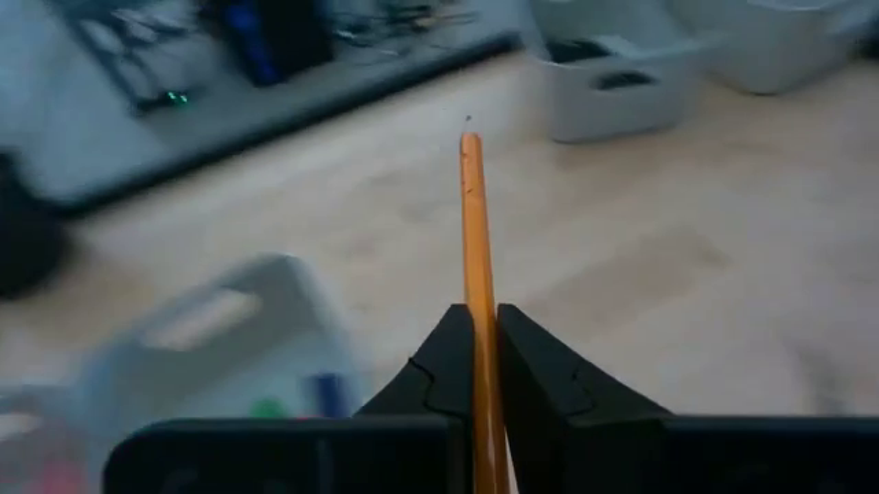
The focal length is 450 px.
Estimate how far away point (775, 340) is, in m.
0.27
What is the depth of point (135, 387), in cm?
24.7
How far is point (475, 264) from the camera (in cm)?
10.8
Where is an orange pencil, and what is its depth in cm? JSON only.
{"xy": [489, 441], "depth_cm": 8.3}
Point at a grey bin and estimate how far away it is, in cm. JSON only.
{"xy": [621, 87], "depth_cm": 36.1}
